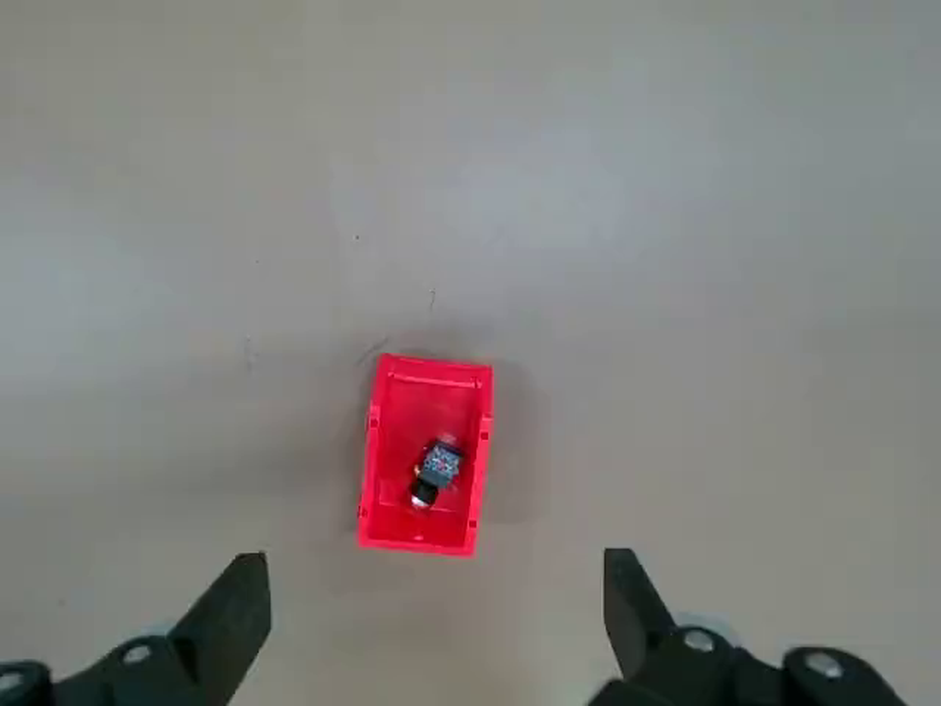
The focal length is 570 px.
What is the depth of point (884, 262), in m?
0.589
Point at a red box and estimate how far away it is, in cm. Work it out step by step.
Pixel: (427, 400)
Edges: (416, 550), (435, 361)
Apparent span = sqrt((435 - 416)^2 + (550 - 361)^2) = 190 px
Real span: about 17.9 cm
Distance from the camera = focal length * real span / apparent span = 570 * 17.9 / 190 = 53.7 cm
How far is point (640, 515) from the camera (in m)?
0.626
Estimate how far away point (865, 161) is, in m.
0.573
